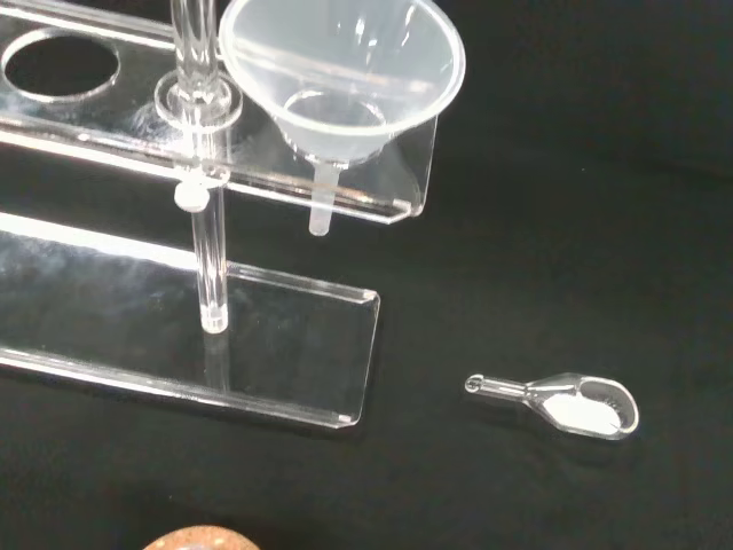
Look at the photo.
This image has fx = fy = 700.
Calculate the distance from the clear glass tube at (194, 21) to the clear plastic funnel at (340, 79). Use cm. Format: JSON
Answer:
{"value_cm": 6.2}
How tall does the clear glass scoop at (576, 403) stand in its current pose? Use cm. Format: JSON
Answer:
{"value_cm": 2.3}
